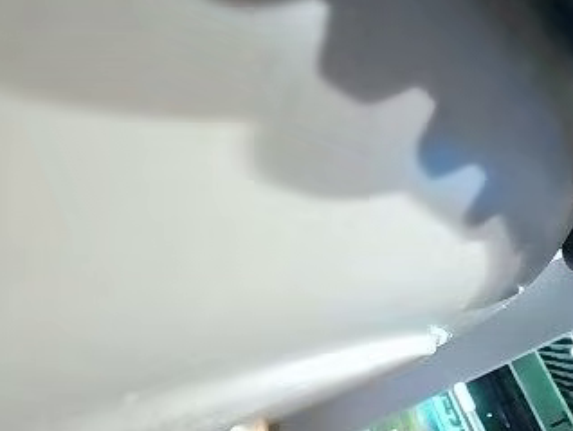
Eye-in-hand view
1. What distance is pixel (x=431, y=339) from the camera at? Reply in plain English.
In camera coordinates, pixel (x=431, y=339) has a depth of 10.3cm.
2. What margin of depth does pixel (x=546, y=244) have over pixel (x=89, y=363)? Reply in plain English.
Pixel (x=546, y=244) sits deeper in the scene than pixel (x=89, y=363), by 2.2cm.
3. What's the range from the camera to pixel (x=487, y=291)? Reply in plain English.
The camera sees pixel (x=487, y=291) at a depth of 9.5cm.
